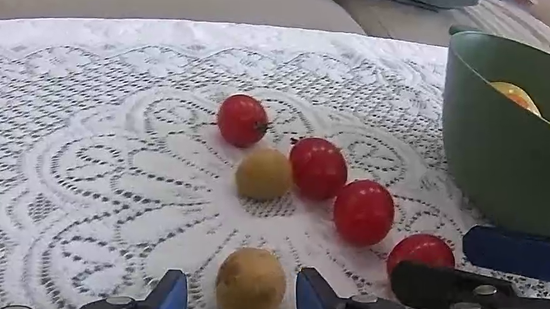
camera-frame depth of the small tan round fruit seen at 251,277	16.9 centimeters.
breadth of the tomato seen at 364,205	2.9 centimeters.
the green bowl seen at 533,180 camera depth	20.5 centimeters.
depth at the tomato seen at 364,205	21.3 centimeters.
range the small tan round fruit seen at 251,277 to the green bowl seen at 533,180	15.1 centimeters.
